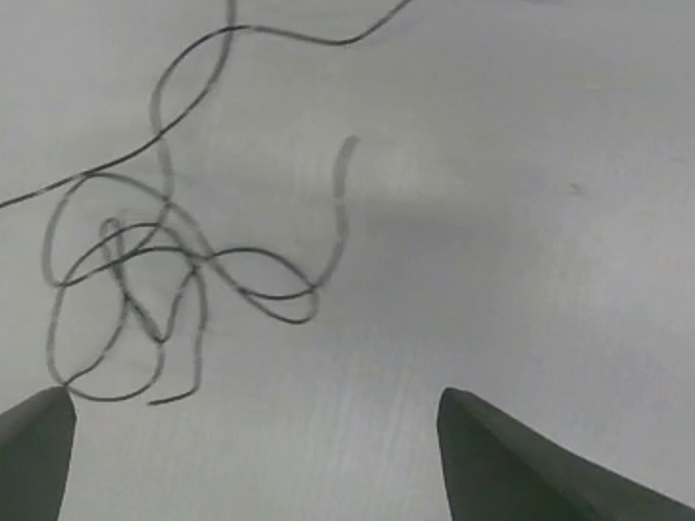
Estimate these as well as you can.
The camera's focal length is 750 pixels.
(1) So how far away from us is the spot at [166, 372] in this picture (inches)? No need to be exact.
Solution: 12
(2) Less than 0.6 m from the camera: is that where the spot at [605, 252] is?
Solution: yes
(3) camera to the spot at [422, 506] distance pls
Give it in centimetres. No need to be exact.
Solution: 29
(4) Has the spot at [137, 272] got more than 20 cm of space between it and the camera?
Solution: yes
